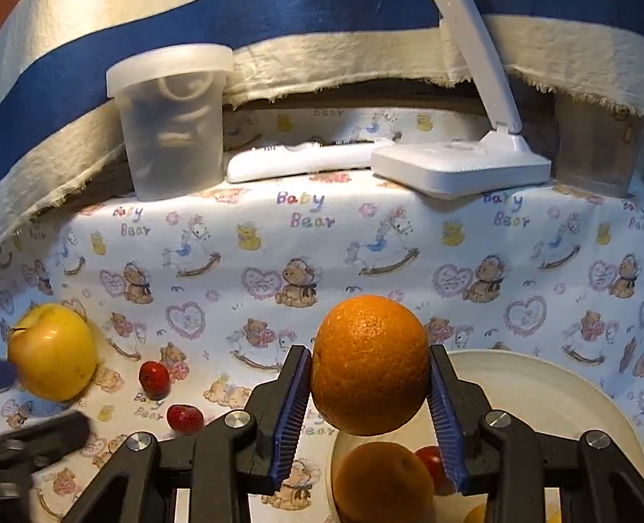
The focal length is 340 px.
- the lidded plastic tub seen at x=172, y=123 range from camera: 213mm.
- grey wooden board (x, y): Not visible.
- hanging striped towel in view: Yes.
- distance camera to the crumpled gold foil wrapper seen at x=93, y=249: Not in frame.
